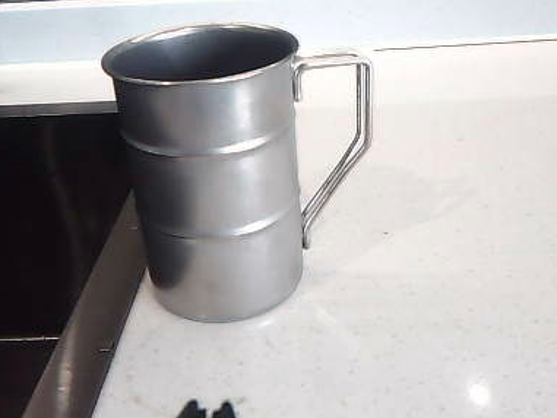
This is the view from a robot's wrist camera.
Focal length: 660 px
(1) Estimate how far the spot at (253, 8) lies from the spot at (322, 155) in the physical scene.
Solution: 215 mm
(2) Need depth of the spot at (412, 84) from the camera.
Solution: 502 mm
(3) Tell me the distance between the spot at (412, 84) and the spot at (141, 148).
Solution: 309 mm
(4) how far away is the spot at (322, 155) from the camera in this shot
Solution: 405 mm
(5) Any idea how far the spot at (196, 152) is from the spot at (477, 233)?
Solution: 155 mm
